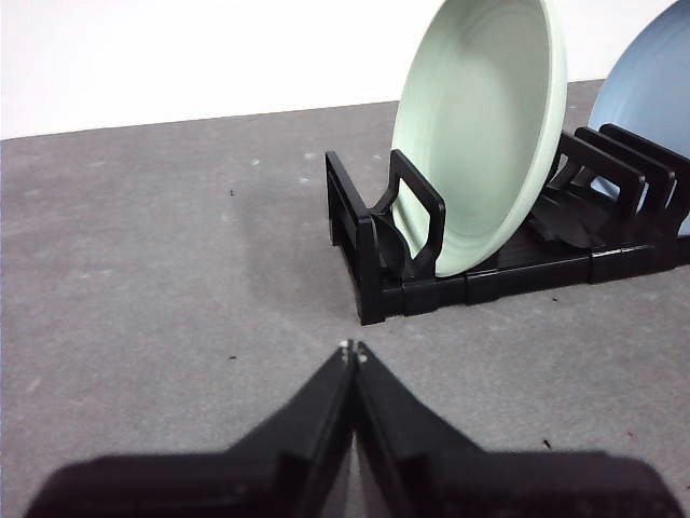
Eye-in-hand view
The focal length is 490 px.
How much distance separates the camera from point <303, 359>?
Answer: 11.8 inches.
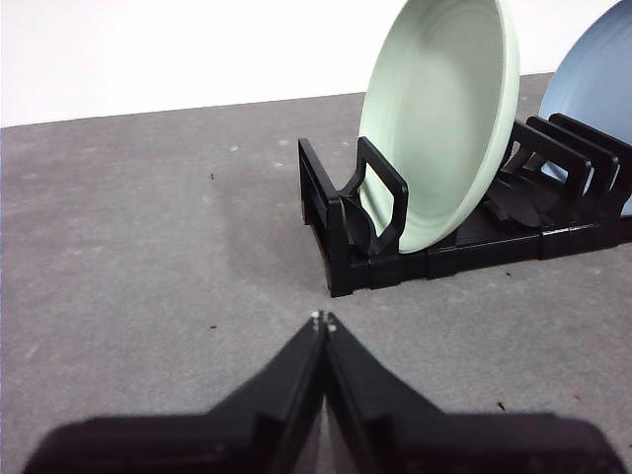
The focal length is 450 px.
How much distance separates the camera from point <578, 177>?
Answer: 13.1 inches.
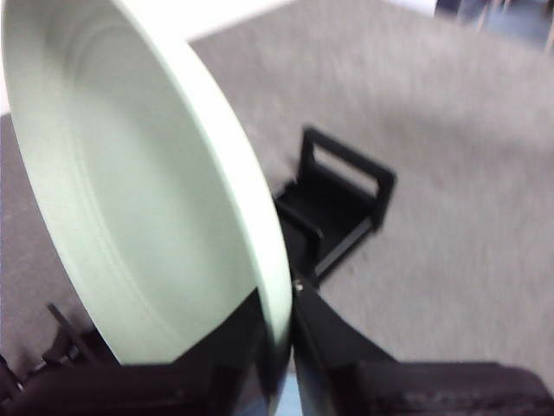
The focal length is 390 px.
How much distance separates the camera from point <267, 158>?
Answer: 21.5 inches.
